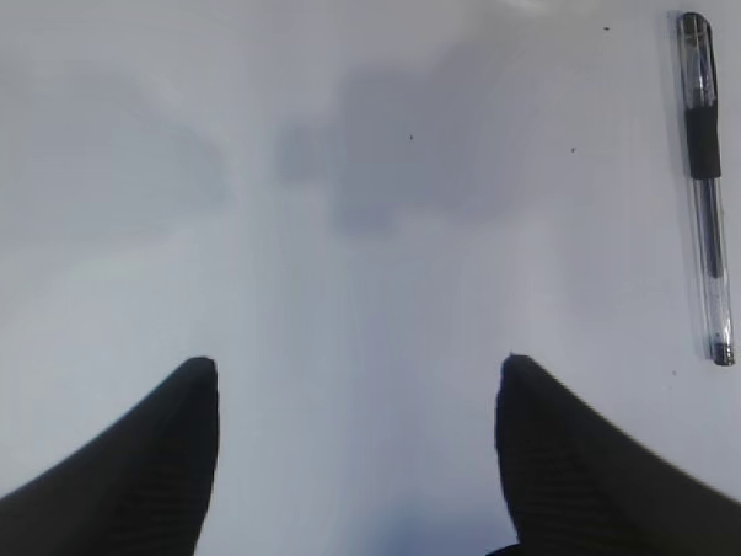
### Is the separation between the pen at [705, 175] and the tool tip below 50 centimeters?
Yes.

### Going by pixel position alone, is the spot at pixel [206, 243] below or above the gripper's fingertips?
Above.

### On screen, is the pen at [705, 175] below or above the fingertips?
Above.

